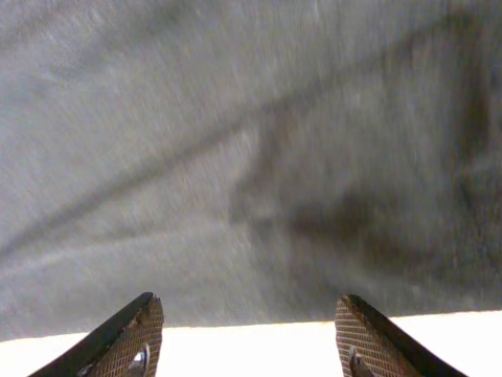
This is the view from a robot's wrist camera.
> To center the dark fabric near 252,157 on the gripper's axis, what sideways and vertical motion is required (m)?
Right 0.002 m; up 0.029 m
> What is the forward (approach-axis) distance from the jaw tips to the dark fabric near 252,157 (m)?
Around 0.048 m
